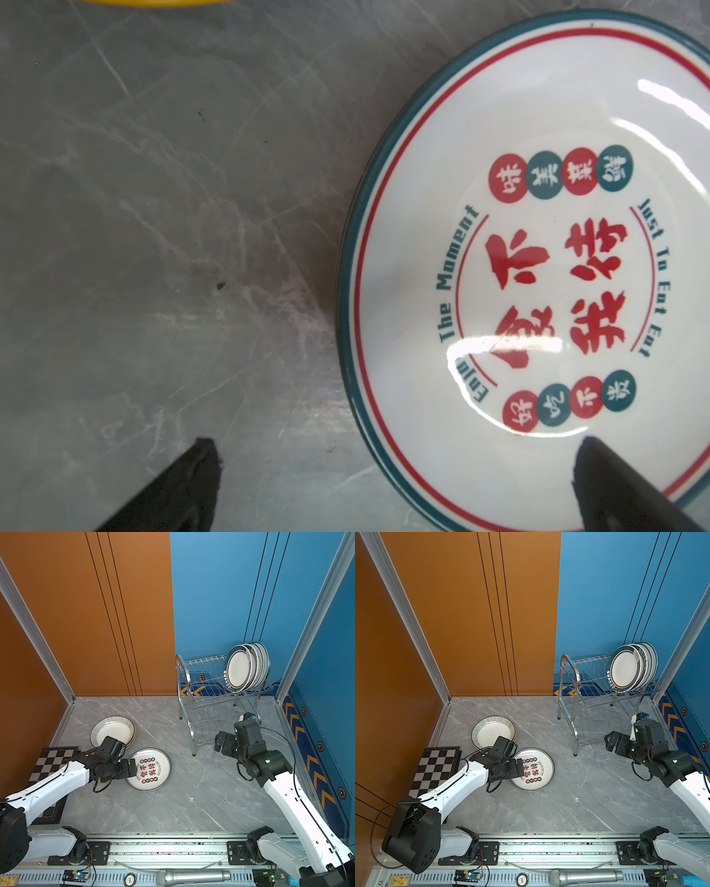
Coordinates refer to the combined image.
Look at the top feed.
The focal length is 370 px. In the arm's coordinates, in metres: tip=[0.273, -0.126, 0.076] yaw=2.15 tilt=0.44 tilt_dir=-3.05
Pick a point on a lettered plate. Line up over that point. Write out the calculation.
Lettered plate: pixel (569, 280)
Spot straight below the gripper: (380, 396)
Gap right in the image ≈ 0.084 m
Gap up in the image ≈ 0.033 m
Image right, in the arm's axes = (cos(yaw), sin(yaw)) = (cos(2.15), sin(2.15)) = (-0.547, 0.837)
Image up, in the arm's axes = (-sin(yaw), cos(yaw)) = (-0.837, -0.547)
Move = gap right × image right + gap up × image up = 0.084 × (-0.547, 0.837) + 0.033 × (-0.837, -0.547) = (-0.074, 0.052) m
New position = tip + move = (0.273, -0.126) + (-0.074, 0.052) = (0.199, -0.074) m
Length of the move = √((-0.074)² + 0.052²) = 0.090 m
Already lined up (within 0.02 m)? 0.090 ≥ 0.02, so no
